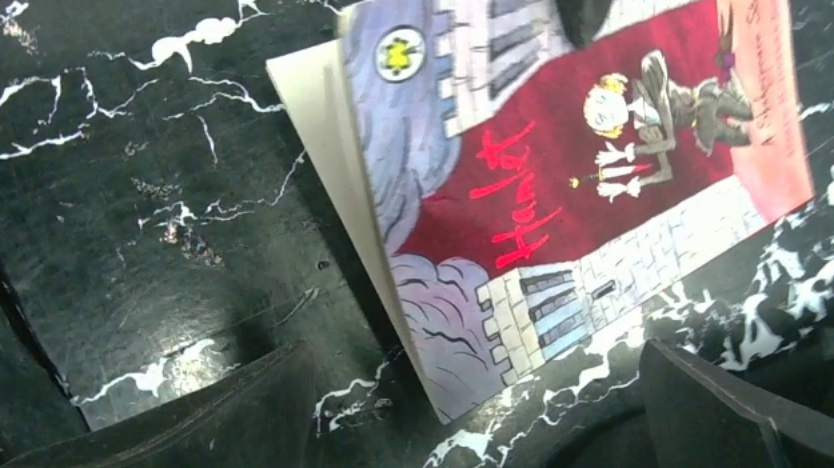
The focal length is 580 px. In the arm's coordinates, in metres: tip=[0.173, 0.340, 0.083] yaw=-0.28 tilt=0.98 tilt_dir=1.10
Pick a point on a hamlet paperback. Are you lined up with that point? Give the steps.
Hamlet paperback: at (561, 178)
Going straight down, the gripper lands at: (431, 342)
Gap right in the image ≈ 0.039 m
Gap up in the image ≈ 0.056 m
Image right, in the arm's axes = (cos(yaw), sin(yaw)) = (cos(-0.28), sin(-0.28)) = (0.961, -0.276)
Image up, in the arm's axes = (-sin(yaw), cos(yaw)) = (0.276, 0.961)
Move = gap right × image right + gap up × image up = 0.039 × (0.961, -0.276) + 0.056 × (0.276, 0.961) = (0.053, 0.043) m
Target = tip + move = (0.173, 0.340) + (0.053, 0.043) = (0.226, 0.383) m
Distance to move = √(0.053² + 0.043²) = 0.068 m
Lined up (within 0.02 m)? 0.068 ≥ 0.02, so no
